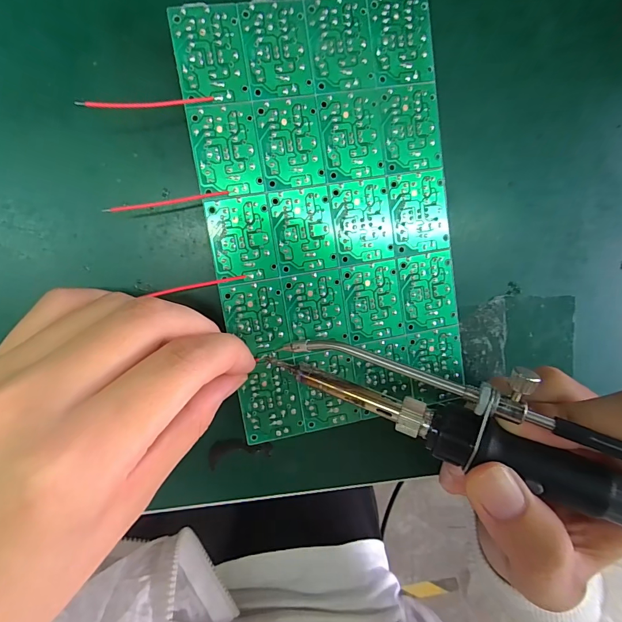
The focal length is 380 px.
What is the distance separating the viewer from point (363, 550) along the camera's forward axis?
35.9 centimetres

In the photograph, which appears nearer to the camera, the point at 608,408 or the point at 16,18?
the point at 608,408

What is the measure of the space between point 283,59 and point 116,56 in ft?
0.22

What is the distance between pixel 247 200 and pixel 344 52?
70mm

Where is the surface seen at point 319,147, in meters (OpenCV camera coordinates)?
(0.003, -0.067, 0.152)

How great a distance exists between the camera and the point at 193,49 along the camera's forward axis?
0.455 feet

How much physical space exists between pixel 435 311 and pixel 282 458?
3.96 inches

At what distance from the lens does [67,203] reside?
153 mm

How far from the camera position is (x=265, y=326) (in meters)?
0.16

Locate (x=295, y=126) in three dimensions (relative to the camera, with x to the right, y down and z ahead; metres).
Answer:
(-0.006, -0.074, 0.149)

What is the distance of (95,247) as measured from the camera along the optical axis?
0.514 feet

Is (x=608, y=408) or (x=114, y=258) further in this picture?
(x=114, y=258)

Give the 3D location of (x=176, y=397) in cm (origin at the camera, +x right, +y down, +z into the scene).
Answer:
(-3.9, 2.5, 10.9)

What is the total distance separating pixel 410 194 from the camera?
0.528 ft

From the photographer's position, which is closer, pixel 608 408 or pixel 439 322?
pixel 608 408

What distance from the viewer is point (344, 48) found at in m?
0.15

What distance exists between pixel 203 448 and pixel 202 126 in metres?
0.14

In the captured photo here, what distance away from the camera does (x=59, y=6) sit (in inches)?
5.59

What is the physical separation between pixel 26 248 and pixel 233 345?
0.10 metres

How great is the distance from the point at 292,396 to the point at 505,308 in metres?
0.12

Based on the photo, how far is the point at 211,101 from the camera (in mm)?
143
